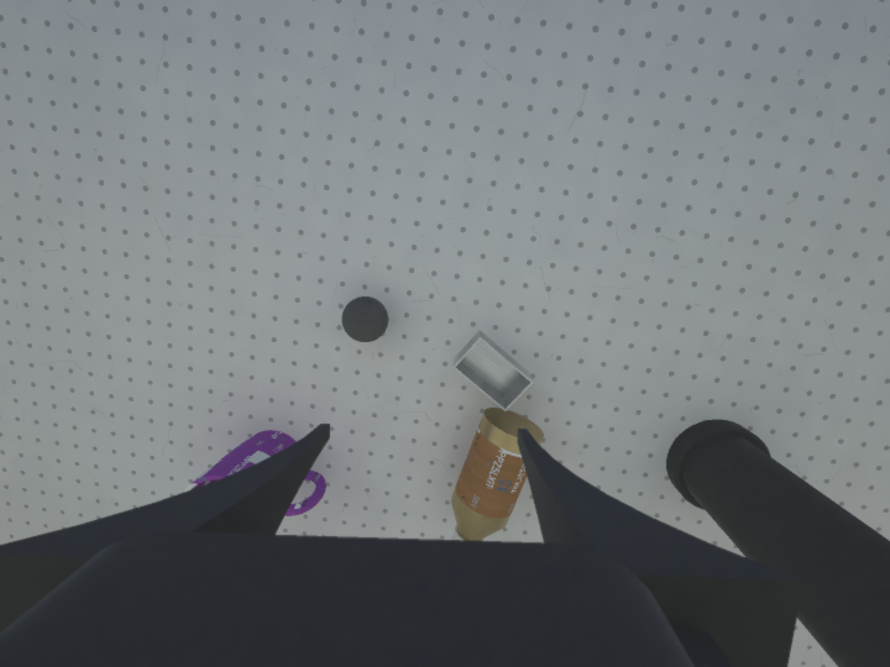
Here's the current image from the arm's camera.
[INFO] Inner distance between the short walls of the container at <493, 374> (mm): 61
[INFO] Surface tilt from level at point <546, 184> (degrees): 0
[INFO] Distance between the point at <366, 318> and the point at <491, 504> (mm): 202
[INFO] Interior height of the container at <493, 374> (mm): 31
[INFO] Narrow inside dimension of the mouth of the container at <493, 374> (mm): 35
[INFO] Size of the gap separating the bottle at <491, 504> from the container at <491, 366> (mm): 9
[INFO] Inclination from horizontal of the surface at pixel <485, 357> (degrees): 0
